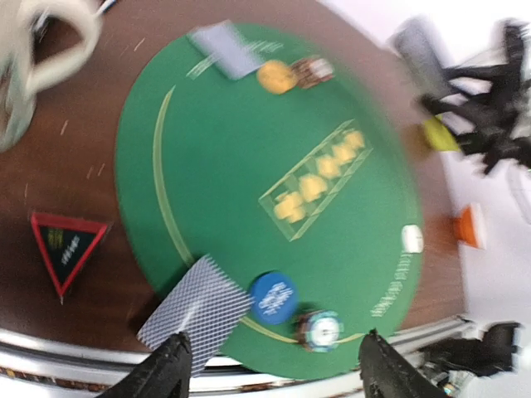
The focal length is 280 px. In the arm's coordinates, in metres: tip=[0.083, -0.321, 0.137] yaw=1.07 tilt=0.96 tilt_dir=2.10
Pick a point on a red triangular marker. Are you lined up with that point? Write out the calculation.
Red triangular marker: at (67, 240)
Going straight down, the gripper lands at: (179, 322)
Offset right in the picture ≈ -0.091 m
Offset up in the picture ≈ 0.049 m
Picture right, in the arm's axes = (cos(yaw), sin(yaw)) = (cos(1.07), sin(1.07)) = (0.480, 0.877)
Picture up, in the arm's axes = (-sin(yaw), cos(yaw)) = (-0.877, 0.480)
Move = offset right × picture right + offset up × picture up = -0.091 × (0.480, 0.877) + 0.049 × (-0.877, 0.480) = (-0.087, -0.056) m
New position = tip + move = (0.083, -0.321) + (-0.087, -0.056) = (-0.004, -0.377) m
Length of the move = √((-0.087)² + (-0.056)²) = 0.103 m
Lined up (within 0.02 m)? 0.103 ≥ 0.02, so no
